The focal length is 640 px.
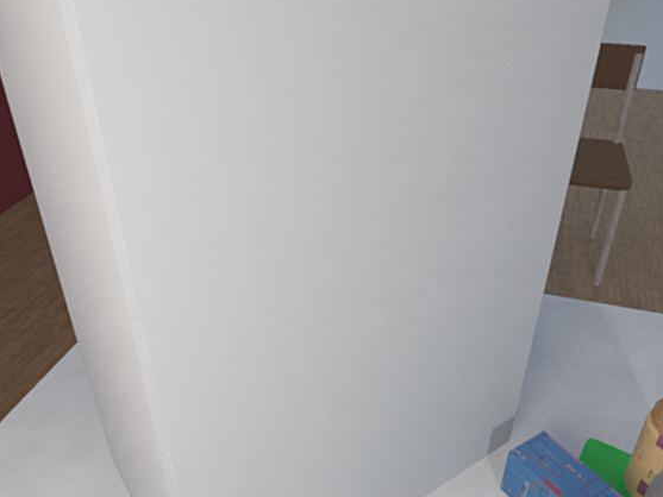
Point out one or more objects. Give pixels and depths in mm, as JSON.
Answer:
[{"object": "box", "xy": [560, 492], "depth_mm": 767}]

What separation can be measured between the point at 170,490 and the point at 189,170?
11.93 inches

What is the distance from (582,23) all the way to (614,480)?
2.017 feet

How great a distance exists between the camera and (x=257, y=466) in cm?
61.2

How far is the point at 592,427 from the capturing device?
95.5cm

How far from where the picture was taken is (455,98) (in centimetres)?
54.1

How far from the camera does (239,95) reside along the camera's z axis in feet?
1.382

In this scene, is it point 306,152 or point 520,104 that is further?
point 520,104

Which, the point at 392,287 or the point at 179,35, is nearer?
the point at 179,35

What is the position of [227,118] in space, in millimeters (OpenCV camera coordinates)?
(-69, -86, 424)

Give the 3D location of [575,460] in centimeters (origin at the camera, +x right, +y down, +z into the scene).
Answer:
(30.8, 26.9, 80.7)

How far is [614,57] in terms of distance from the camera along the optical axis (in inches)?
98.27

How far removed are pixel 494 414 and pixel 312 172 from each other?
52.5 cm

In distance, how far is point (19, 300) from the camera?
250.6 centimetres

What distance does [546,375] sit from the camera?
3.439 feet

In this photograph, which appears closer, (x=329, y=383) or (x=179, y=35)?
(x=179, y=35)

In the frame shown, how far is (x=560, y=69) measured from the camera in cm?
60.6

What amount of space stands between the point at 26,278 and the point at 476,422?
7.572ft
